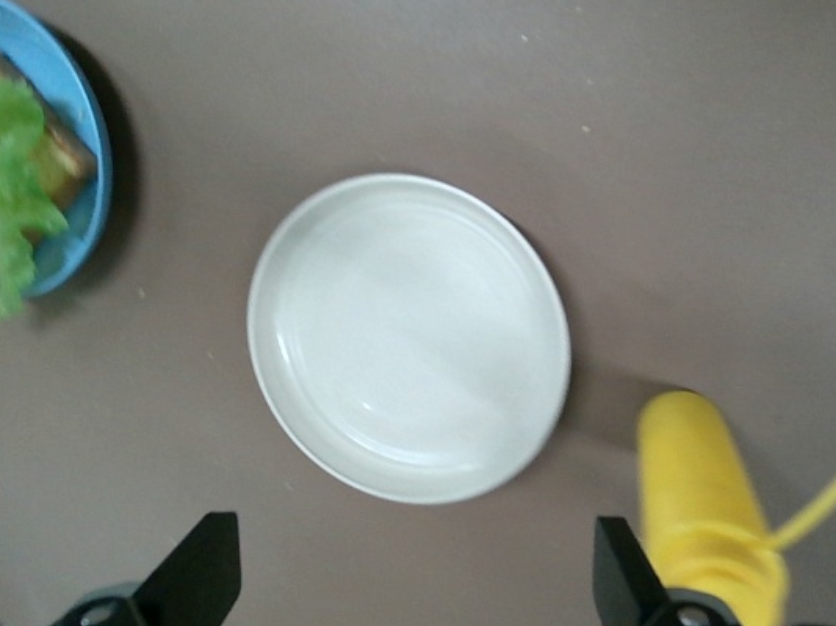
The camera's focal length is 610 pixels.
Within 5 cm, is the end effector aimed at the cream-white plate at (x=407, y=334)?
yes
how much to nudge the hand left or right for the yellow squeeze bottle at (x=711, y=542)
Best guess: 9.9 cm right.
How far left or right should I steer the arm to line up with the lettuce at (x=5, y=205)?
From here, 28.7 cm left.
What is the distance between the camera and the lettuce at (x=5, y=205)?
Looks like 39.4 cm.
Find how much the lettuce at (x=5, y=205) is above or below the end effector axis, per the wrist camera.
Around 10.0 cm up, I think.
